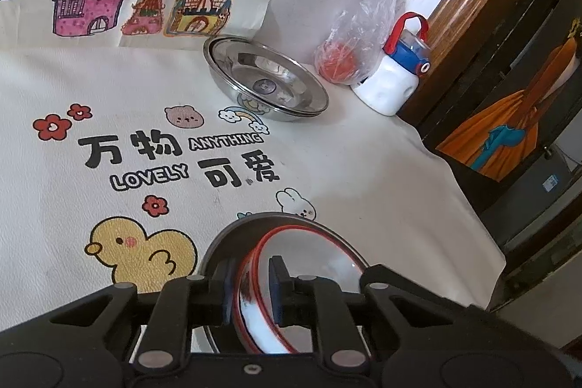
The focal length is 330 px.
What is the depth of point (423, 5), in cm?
54.4
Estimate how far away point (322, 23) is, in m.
0.505
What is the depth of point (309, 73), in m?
0.442
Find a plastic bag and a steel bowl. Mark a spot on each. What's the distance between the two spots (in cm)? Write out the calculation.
Plastic bag: at (350, 53), depth ≈ 50.7 cm
Steel bowl: at (265, 81), depth ≈ 41.7 cm
Difference across the image ≈ 17.2 cm
Depth difference = 50.7 − 41.7 = 9.0 cm
Total distance = √(difference across the image² + depth difference²) = √(17.2² + 9.0²) = 19.4 cm
